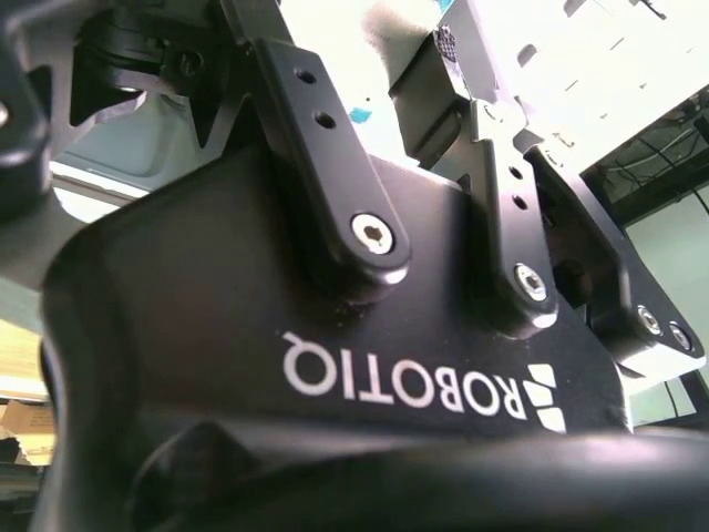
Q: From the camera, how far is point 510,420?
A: 8 cm.
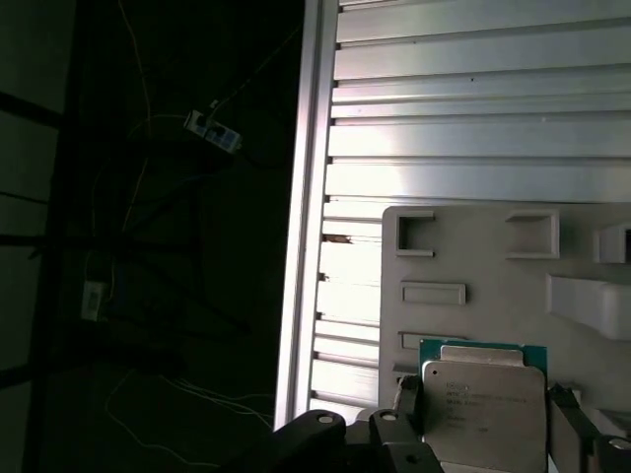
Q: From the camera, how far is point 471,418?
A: 16 cm.
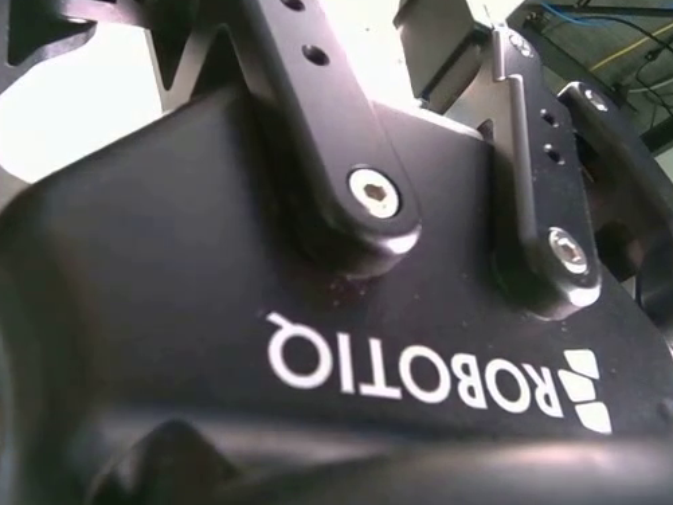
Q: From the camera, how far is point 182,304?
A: 6 cm.
